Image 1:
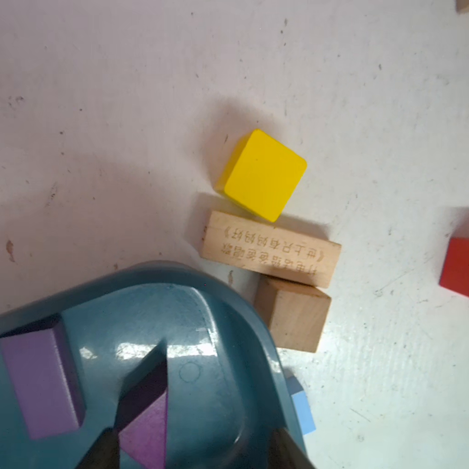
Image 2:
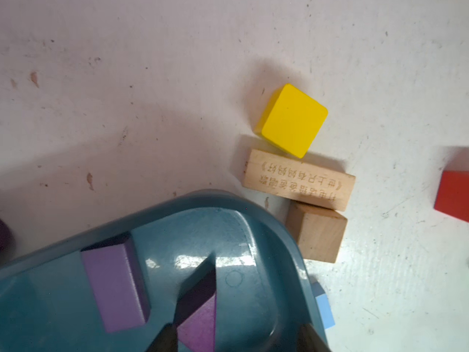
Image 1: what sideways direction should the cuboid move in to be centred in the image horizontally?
right

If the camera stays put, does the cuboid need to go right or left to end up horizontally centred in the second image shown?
right

